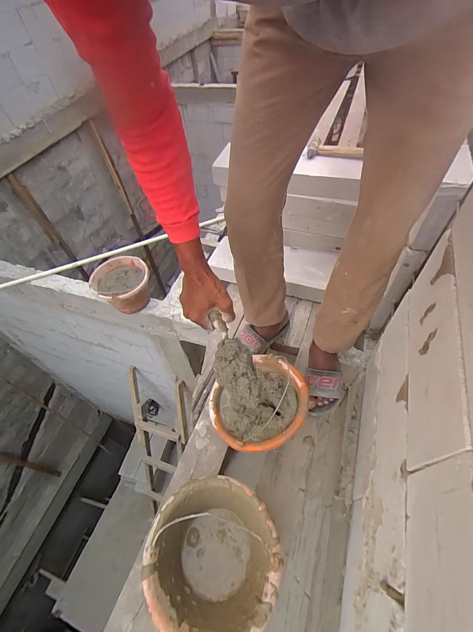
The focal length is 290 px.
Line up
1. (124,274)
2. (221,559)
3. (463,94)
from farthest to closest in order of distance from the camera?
(124,274) → (221,559) → (463,94)

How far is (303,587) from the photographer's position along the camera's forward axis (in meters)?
1.147

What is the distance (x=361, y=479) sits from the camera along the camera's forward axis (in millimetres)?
774

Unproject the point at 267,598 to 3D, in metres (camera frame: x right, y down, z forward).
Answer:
(0.056, 0.505, 0.514)

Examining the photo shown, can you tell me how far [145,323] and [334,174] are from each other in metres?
1.060

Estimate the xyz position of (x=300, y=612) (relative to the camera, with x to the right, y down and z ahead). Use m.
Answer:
(0.248, 1.146, 1.111)

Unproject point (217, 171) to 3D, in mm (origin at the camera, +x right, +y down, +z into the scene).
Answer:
(-72, -544, 1082)

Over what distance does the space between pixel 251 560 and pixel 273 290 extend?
0.647 meters

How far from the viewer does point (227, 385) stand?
1.788 feet

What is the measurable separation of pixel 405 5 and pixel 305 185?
643mm

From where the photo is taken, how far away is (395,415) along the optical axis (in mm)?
617

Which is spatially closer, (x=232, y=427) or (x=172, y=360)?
(x=232, y=427)

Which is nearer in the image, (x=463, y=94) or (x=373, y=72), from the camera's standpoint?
(x=463, y=94)

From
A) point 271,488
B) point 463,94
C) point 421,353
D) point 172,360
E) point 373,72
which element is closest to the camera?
point 463,94

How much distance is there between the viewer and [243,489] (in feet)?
2.004

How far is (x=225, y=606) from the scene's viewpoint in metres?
0.577

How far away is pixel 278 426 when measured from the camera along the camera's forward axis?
0.717m

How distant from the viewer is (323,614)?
2.666 ft

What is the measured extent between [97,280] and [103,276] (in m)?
0.035

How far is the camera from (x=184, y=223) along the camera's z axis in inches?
18.84

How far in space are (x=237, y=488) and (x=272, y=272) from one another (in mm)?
520

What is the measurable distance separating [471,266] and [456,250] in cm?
8.0

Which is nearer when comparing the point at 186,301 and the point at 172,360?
the point at 186,301
